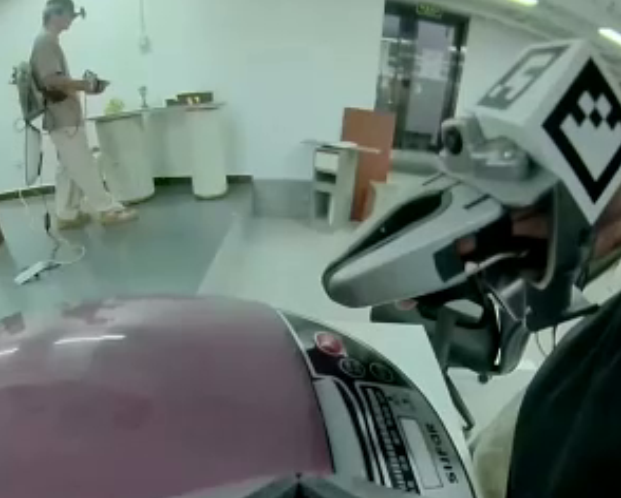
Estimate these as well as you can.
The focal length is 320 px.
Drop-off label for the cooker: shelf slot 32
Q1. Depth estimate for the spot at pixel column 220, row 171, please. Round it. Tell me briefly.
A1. 266 centimetres or so.

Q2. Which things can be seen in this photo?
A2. There is a rice cooker, a hand-held gripper with a patterned marker, a standing person, white tables, a small shelf, a brown board and a dark-framed door.

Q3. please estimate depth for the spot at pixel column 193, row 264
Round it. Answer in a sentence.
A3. The depth is 168 centimetres.

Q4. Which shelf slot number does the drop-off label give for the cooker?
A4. The label gives shelf slot 32.

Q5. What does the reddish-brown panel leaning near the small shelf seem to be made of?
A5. It seems to be made of wood or a wood-like board.

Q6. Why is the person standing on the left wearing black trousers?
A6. The trousers of the person standing on the left are not black; they are a pale beige or off-white.

